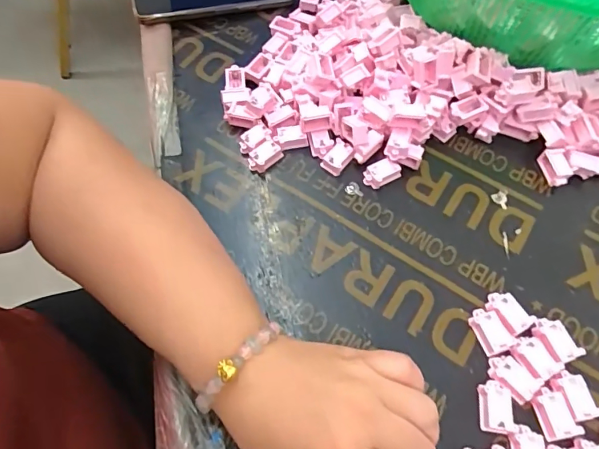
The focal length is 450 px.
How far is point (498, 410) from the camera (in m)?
0.284
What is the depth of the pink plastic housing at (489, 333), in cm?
31.3
